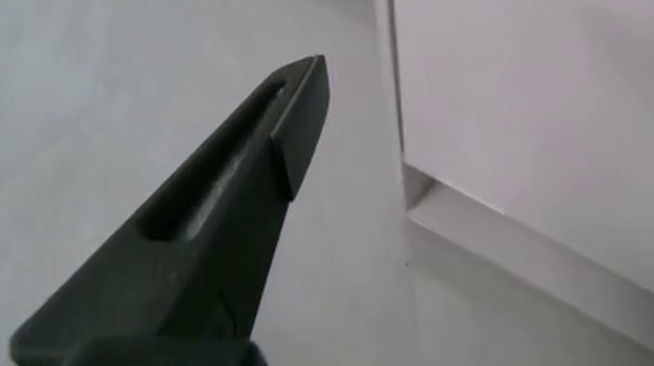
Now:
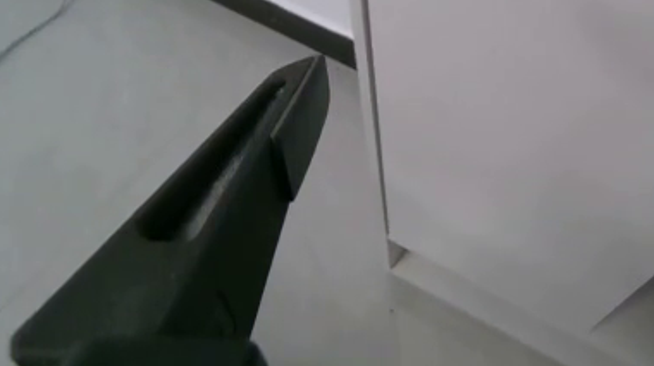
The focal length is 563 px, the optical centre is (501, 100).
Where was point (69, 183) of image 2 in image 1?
[24, 108]
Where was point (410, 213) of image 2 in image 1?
[436, 109]
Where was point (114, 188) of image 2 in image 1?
[77, 115]
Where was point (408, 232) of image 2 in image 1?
[432, 145]
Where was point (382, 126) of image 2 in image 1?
out of view
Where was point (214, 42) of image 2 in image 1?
out of view
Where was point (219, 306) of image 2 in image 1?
on the gripper
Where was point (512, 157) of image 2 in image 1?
out of view
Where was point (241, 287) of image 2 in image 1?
on the gripper
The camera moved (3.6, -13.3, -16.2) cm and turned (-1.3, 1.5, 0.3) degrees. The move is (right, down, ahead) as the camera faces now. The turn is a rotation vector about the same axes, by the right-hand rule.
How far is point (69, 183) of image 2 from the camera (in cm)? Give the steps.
Match in image 1: (24, 108)
Lens distortion: too large to triangulate
Depth ≈ 87.2 cm
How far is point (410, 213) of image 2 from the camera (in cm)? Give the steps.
Match in image 1: (436, 109)
Lens distortion: small
Without the rotation = (436, 109) rotated by (1.3, -1.5, -0.3) degrees = (421, 97)
Parallax in y = 97 − 213 = -116 px
Pixels from centre = 97 − 100 = -3 px
Depth = (focal length × move down − pixels from centre × move ahead) ÷ parallax = (563 × (-13.3) − (-3) × (-16.2)) ÷ (-116) = (-7487.9 − 48.6) ÷ (-116) = -7536.5 ÷ (-116) = 65.0 cm
